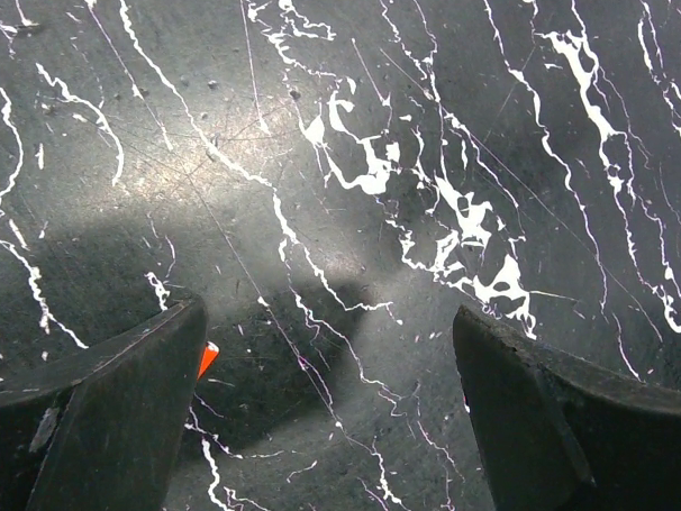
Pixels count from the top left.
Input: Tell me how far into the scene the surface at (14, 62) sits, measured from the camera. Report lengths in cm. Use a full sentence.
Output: The surface at (14, 62) has a depth from the camera of 12.6 centimetres.
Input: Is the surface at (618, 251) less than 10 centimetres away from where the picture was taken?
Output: no
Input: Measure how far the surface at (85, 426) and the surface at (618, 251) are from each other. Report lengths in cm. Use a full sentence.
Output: The vector from the surface at (85, 426) to the surface at (618, 251) has a length of 25.5 centimetres.
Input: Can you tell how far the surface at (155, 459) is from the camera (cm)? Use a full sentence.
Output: Along the camera's viewing axis, the surface at (155, 459) is 10.8 centimetres out.
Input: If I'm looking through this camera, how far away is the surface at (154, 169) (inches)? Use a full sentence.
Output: The camera is separated from the surface at (154, 169) by 5.6 inches.
